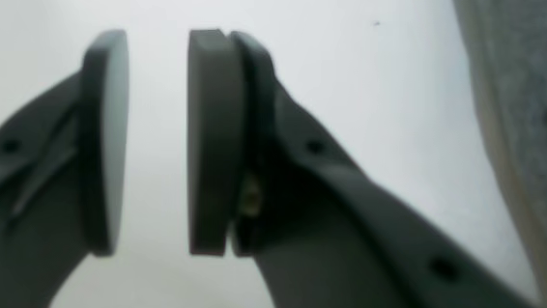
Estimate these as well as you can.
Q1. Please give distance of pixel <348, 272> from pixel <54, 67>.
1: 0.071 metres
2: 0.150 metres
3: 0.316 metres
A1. 2

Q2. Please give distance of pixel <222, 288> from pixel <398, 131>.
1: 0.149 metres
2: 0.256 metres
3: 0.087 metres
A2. 3

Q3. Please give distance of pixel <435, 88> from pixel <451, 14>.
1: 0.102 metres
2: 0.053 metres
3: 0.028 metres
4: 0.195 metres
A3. 3

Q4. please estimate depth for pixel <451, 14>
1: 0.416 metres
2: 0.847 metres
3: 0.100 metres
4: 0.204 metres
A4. 4

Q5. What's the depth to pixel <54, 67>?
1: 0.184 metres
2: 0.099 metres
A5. 1

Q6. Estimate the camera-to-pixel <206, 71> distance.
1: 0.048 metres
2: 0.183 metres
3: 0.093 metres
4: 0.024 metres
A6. 3

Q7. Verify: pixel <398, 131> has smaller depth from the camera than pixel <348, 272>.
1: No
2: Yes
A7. 1

